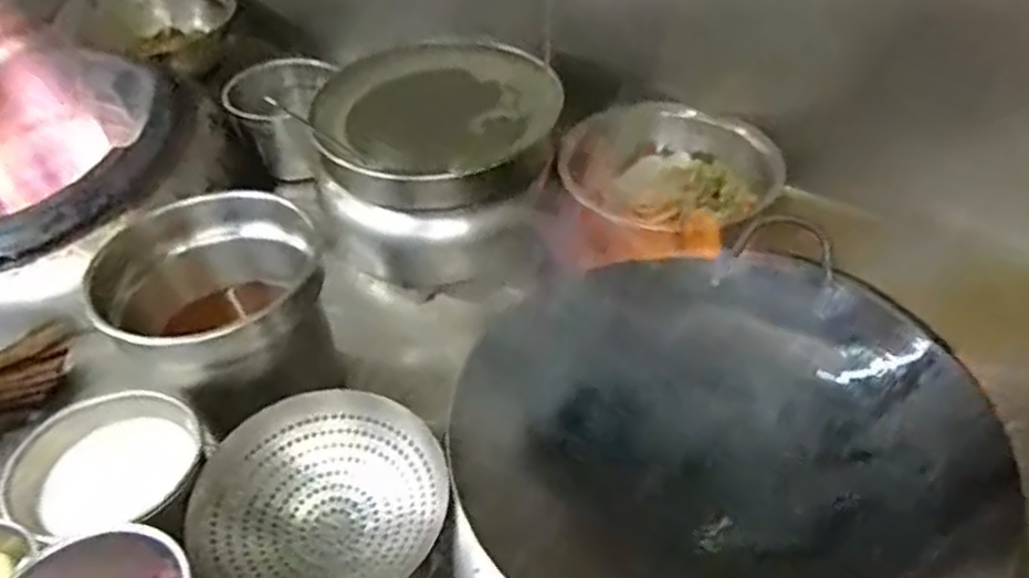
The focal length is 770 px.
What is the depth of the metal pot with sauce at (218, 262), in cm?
85.1
